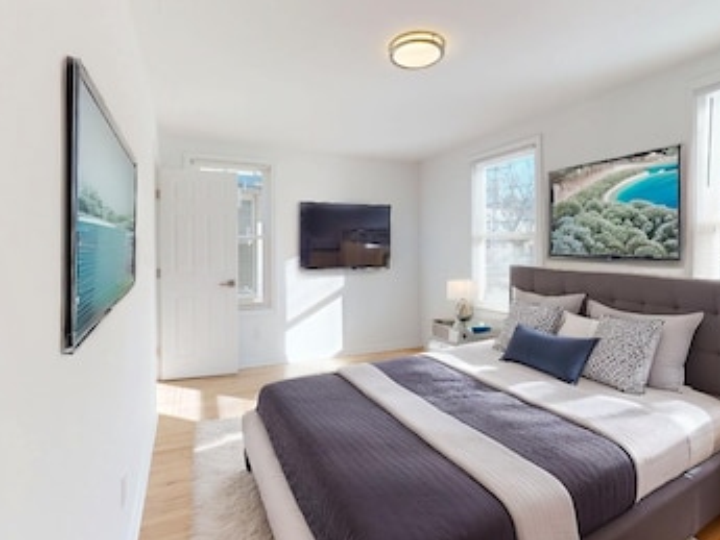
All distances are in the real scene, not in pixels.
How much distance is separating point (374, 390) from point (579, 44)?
2.17 metres

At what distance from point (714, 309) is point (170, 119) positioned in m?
4.05

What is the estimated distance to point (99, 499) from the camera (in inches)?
53.0

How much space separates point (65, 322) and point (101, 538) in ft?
2.59

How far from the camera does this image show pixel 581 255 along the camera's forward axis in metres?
3.29

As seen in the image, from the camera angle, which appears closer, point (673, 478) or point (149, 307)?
point (673, 478)

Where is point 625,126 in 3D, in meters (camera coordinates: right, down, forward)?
(1.81, -1.00, 2.99)

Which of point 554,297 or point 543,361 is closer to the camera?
point 543,361

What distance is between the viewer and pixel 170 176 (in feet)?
12.9

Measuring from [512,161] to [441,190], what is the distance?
3.42 feet

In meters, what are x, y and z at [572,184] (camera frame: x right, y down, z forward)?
(1.61, -0.66, 3.33)

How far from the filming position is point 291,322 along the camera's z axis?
190 inches

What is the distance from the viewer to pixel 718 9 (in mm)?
2028

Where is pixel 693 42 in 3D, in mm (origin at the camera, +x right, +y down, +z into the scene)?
(1814, -1247, 2357)

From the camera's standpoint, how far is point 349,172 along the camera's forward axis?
196 inches

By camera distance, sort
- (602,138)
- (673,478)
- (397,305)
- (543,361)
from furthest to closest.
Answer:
(397,305) > (602,138) > (543,361) > (673,478)

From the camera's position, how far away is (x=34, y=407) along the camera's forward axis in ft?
2.64

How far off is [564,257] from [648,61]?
144 centimetres

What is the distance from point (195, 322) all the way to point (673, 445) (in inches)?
145

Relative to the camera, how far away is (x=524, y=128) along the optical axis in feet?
12.5

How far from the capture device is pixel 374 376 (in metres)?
2.53

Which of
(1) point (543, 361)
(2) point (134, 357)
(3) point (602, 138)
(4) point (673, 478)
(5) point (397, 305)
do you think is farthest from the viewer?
(5) point (397, 305)

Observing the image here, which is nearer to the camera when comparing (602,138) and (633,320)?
(633,320)
